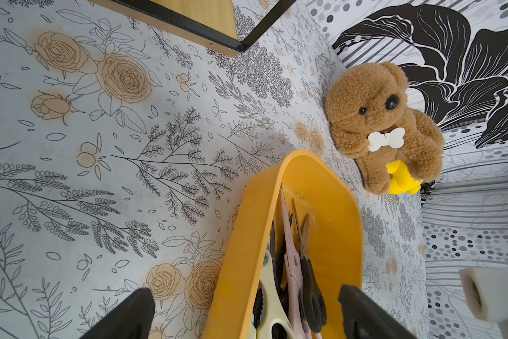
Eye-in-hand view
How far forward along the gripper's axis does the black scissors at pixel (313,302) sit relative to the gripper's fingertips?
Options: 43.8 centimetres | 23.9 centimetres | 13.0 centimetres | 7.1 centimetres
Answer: 7.1 centimetres
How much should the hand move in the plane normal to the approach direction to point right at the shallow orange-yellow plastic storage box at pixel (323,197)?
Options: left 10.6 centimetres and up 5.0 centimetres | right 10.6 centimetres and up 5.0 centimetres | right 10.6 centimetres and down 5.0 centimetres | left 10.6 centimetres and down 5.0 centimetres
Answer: right 10.6 centimetres and down 5.0 centimetres
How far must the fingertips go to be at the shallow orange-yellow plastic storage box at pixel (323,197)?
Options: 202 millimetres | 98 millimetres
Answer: 202 millimetres
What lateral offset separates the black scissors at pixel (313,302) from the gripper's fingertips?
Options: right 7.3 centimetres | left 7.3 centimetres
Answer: right 7.3 centimetres
